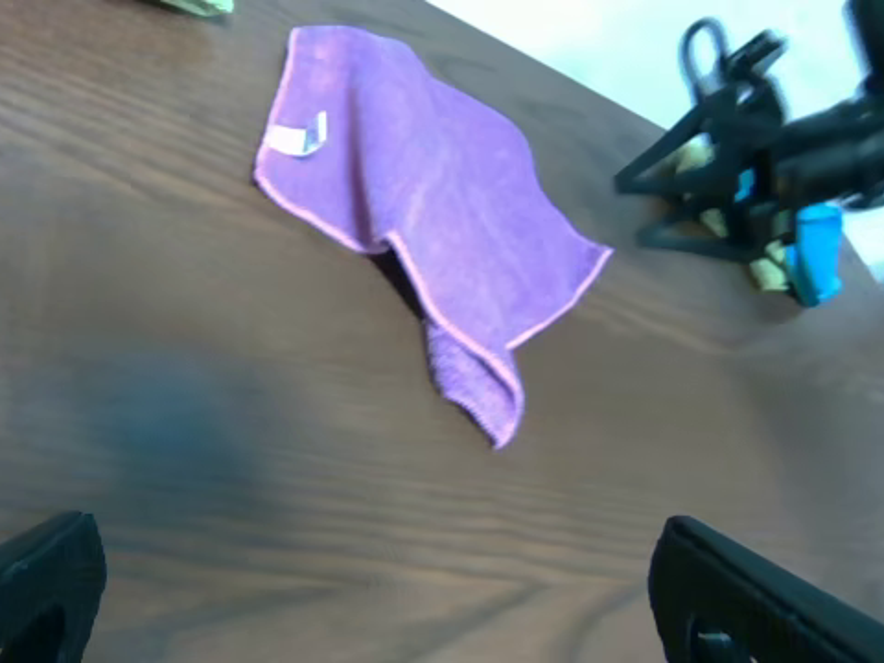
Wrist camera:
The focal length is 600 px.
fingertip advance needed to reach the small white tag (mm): 304
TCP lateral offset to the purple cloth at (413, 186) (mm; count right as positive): 25
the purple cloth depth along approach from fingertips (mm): 281
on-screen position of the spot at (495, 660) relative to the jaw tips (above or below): below
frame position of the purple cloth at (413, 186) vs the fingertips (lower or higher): higher
